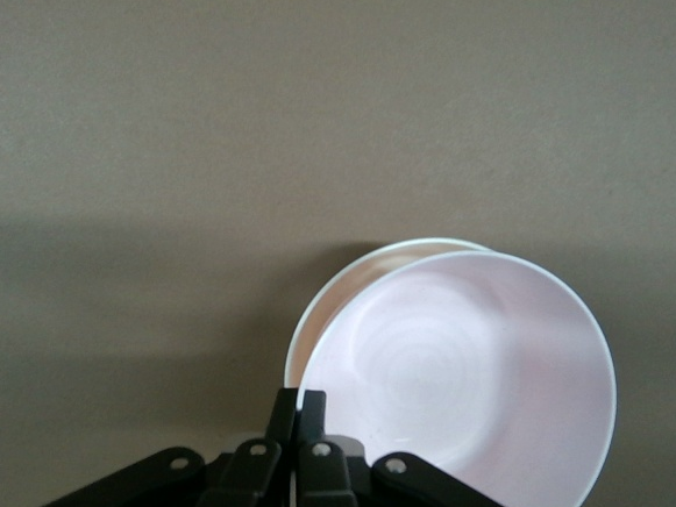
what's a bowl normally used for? It's normally used to hold or serve food such as soup or cereal.
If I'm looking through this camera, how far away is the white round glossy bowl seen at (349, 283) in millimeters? About 197 millimetres.
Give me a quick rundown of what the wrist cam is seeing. A black gripper reaches in from the bottom edge, with its finger tips at the rim of a pale pinkish-white bowl. A second, peach-toned bowl with a light rim sits mostly hidden behind it. The background is a plain beige-grey surface with soft shadows on the left.
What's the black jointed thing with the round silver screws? A robot gripper
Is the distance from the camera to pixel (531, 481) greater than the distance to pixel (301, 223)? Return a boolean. False
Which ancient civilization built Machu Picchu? The Inca built Machu Picchu in the 15th century.
